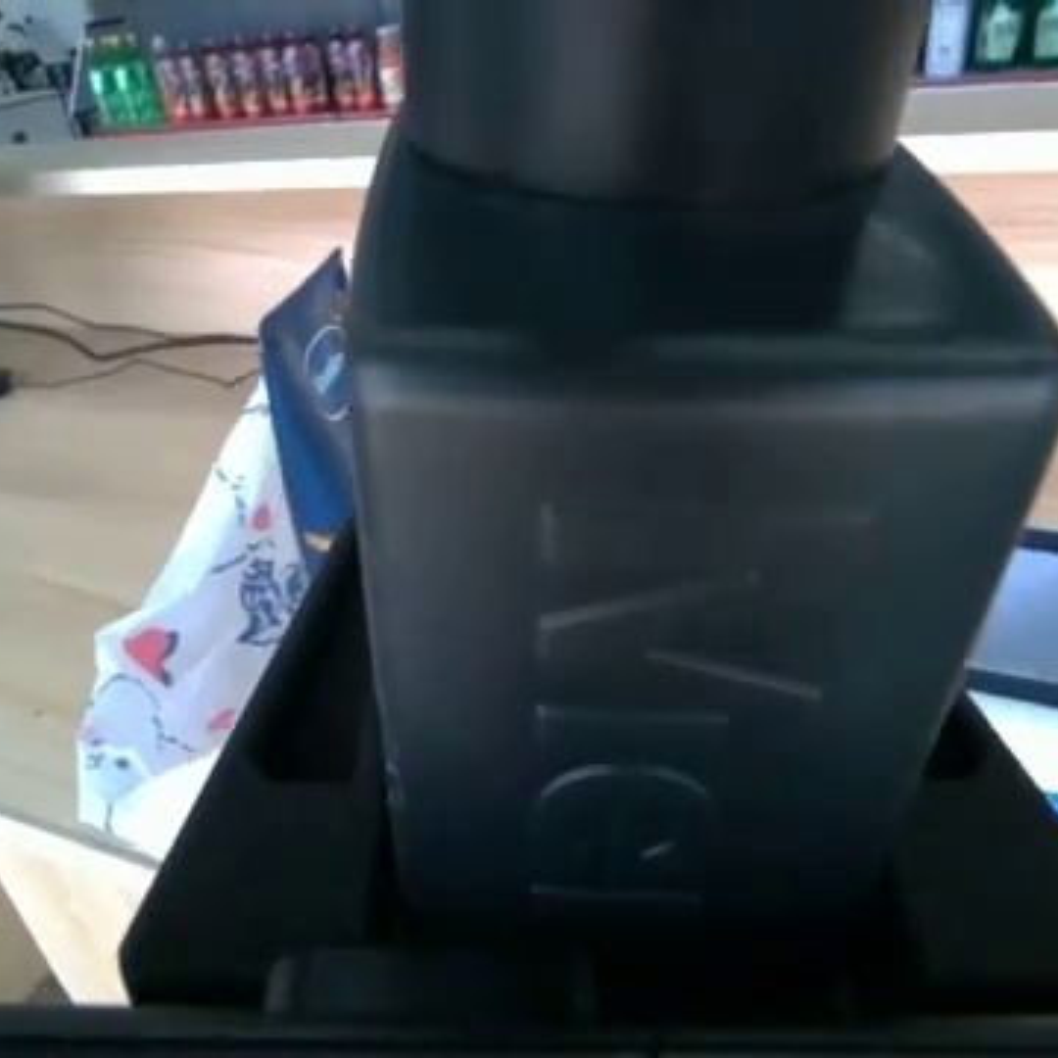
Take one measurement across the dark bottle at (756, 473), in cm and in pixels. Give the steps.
Actual size ≈ 3.6 cm
Edges: (361, 469), (1040, 476)
Apparent size = √((1040 - 361)² + (476 - 469)²) = 679 px
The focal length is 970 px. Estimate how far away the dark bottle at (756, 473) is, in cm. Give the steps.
Depth = focal length · actual size / apparent size = 970 · 3.6 / 679 = 5.1 cm
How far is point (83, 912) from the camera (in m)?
0.348
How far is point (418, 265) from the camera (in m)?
0.052
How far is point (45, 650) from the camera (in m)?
0.459
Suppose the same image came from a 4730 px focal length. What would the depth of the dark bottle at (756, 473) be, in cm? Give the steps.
Depth = focal length · actual size / apparent size = 4730 · 3.6 / 679 = 25.1 cm
